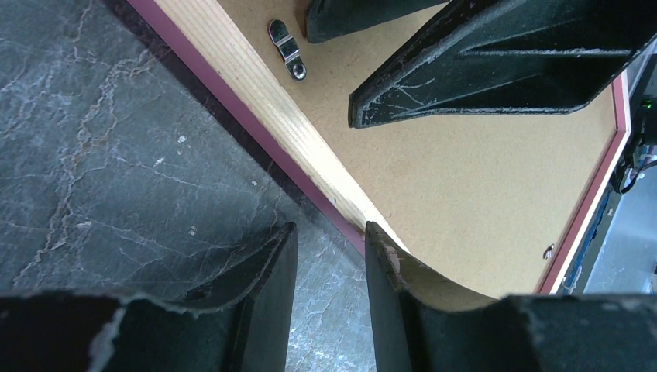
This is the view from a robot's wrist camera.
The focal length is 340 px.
proximity winner the surface at (183,156) vs the surface at (70,322) ... surface at (70,322)
more distant of the surface at (600,67) / the surface at (428,220) ... surface at (428,220)
closer to camera (the surface at (383,147) vs the surface at (141,123)) ... surface at (141,123)
the surface at (634,37) z distance from camera (inches) ... 4
